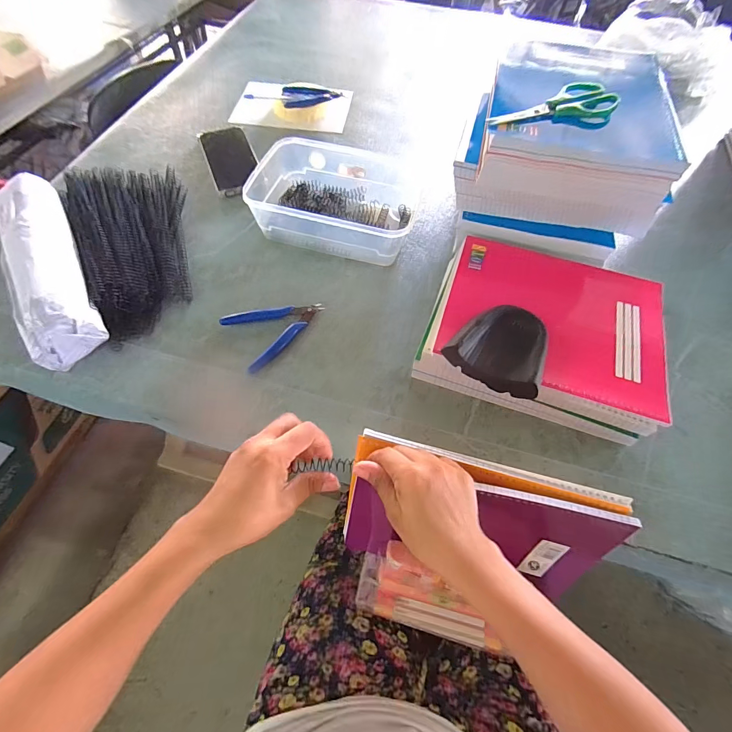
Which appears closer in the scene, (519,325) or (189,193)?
(519,325)

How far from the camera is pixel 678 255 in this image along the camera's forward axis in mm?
584

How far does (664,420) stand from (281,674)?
0.50 meters

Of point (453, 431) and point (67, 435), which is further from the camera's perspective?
point (67, 435)

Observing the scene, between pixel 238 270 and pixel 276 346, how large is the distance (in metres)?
0.15

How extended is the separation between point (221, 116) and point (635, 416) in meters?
0.85

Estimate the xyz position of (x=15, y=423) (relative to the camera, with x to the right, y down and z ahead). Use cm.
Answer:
(-88.7, 14.5, 96.8)

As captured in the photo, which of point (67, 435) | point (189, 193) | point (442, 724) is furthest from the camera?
point (67, 435)

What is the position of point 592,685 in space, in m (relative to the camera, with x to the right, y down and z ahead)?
(0.148, 0.209, 0.250)

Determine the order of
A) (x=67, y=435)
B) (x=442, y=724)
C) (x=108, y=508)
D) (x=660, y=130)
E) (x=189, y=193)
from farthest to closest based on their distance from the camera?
(x=108, y=508)
(x=67, y=435)
(x=189, y=193)
(x=660, y=130)
(x=442, y=724)

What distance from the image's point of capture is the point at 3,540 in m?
1.11

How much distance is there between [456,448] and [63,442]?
4.095ft

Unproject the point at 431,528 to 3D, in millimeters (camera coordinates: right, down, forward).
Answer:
(49, 122, 286)

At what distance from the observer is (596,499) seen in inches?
13.52

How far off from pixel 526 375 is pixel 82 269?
1.736 ft

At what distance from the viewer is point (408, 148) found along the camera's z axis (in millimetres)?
703

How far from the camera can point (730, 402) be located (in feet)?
1.45

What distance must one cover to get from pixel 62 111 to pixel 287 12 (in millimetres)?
737

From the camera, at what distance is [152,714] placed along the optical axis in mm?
930

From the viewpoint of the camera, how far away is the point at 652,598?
1.08 meters

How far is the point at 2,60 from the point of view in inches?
37.47

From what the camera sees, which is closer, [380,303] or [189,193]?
[380,303]

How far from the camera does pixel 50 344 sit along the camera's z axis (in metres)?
0.41
